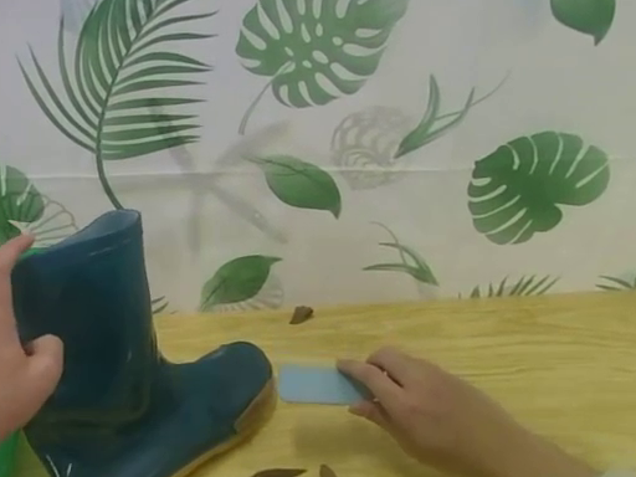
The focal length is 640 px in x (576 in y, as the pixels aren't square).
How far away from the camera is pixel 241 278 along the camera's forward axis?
29.36 inches

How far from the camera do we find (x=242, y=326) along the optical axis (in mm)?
740

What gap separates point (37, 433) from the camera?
0.488 meters

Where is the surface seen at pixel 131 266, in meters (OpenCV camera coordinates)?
(-0.141, 0.024, 0.470)

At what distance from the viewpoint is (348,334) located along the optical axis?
2.387 ft

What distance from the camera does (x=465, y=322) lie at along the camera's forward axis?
76.3 centimetres

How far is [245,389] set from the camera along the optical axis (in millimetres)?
592

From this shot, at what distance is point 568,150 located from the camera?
69.2cm

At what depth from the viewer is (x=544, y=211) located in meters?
0.736

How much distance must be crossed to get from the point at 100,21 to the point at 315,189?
278 millimetres

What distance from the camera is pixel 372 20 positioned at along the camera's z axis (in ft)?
1.893

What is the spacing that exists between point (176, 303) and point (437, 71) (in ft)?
1.309

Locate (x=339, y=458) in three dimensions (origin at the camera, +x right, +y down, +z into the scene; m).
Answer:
(0.017, 0.215, 0.582)

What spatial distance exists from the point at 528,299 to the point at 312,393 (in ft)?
1.009

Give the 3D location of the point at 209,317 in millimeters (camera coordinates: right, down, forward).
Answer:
(-130, 105, 756)
